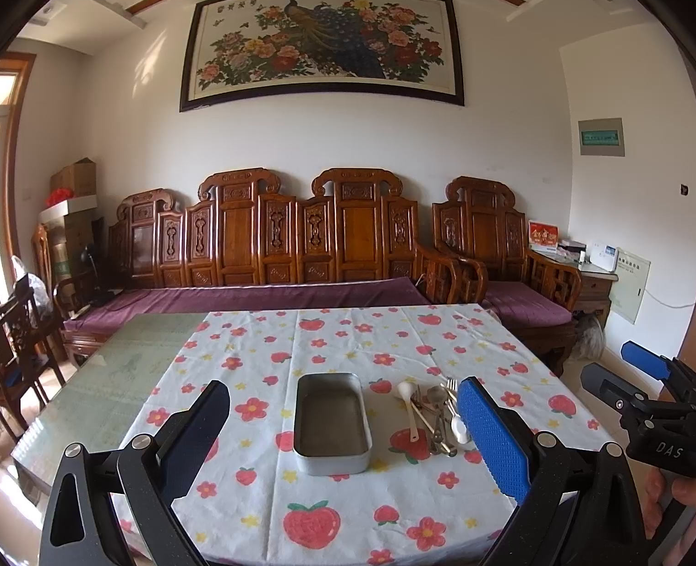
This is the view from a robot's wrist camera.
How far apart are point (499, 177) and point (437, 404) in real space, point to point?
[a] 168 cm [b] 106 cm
[a] 168 cm
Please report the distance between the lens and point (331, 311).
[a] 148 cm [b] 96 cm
[b] 96 cm
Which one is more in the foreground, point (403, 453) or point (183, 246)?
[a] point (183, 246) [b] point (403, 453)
[b] point (403, 453)
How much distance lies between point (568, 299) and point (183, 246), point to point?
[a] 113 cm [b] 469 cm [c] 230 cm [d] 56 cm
[c] 230 cm
